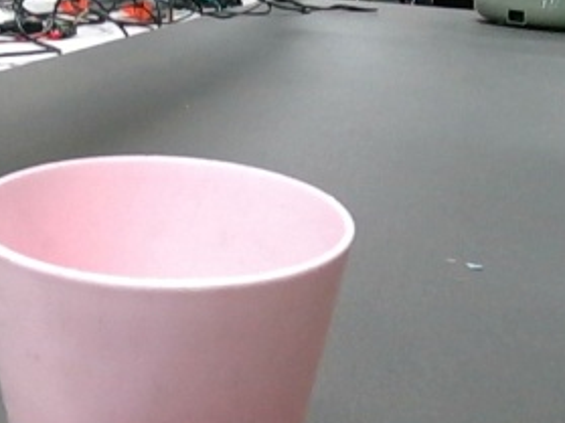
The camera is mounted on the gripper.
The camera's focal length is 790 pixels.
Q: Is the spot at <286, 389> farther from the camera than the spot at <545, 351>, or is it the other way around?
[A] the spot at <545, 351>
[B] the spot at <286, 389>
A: [A]
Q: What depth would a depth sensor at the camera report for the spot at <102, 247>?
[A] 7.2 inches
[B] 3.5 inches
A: [A]
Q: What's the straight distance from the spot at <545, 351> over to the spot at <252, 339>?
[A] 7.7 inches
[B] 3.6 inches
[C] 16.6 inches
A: [A]
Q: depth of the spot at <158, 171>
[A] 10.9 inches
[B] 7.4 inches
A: [B]
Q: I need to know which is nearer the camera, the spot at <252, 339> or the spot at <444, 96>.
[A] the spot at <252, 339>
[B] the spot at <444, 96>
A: [A]
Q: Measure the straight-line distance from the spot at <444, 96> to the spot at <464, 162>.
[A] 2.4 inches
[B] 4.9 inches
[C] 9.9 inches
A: [C]
